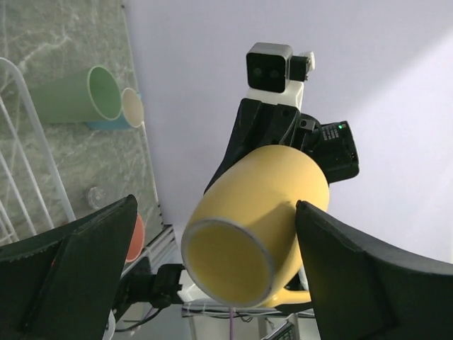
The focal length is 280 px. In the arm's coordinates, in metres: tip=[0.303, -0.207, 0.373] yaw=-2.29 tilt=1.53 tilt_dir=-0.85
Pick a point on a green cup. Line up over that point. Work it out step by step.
Green cup: at (74, 95)
Going straight down, the gripper lands at: (214, 204)
Error right in the image ≈ 0.091 m (measured parallel to the ground, though from here the point appears left of the landing spot)
Error up in the image ≈ 0.250 m
Image right, in the arm's axes = (cos(yaw), sin(yaw)) = (cos(-2.29), sin(-2.29)) = (-0.659, -0.752)
Image up, in the arm's axes = (-sin(yaw), cos(yaw)) = (0.752, -0.659)
Move = error right × image right + error up × image up = 0.091 × (-0.659, -0.752) + 0.250 × (0.752, -0.659) = (0.128, -0.233) m
Target = tip + move = (0.303, -0.207) + (0.128, -0.233) = (0.431, -0.440) m
Length of the move = √(0.128² + (-0.233)²) = 0.266 m
Lined up before moving (within 0.02 m)? 0.266 ≥ 0.02, so no
